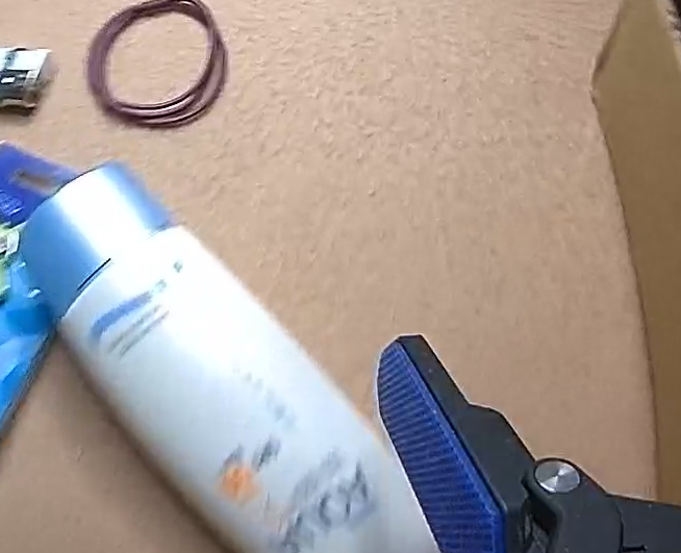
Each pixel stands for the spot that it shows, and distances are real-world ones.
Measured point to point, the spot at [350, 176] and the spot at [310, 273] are 0.032 metres apart.
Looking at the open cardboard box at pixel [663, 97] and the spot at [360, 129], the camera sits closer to the open cardboard box at pixel [663, 97].
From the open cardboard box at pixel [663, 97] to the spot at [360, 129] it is 0.095 metres.
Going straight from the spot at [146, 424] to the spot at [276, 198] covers 0.078 metres.
